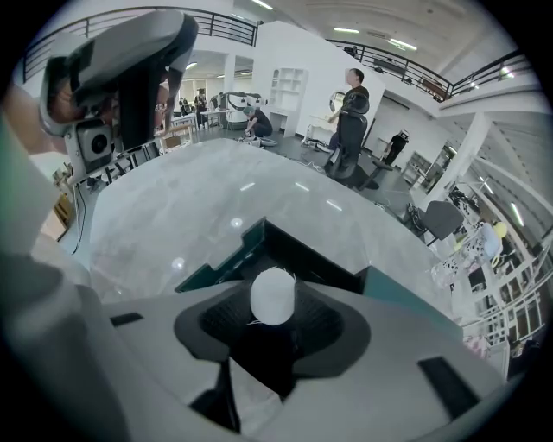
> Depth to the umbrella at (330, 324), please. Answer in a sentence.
This photo doesn't show any umbrella.
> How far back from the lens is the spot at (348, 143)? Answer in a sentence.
I'd estimate 100.4 centimeters.
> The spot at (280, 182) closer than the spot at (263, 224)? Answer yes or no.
no
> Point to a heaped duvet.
I don't see a heaped duvet.
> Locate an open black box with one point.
(290, 254)
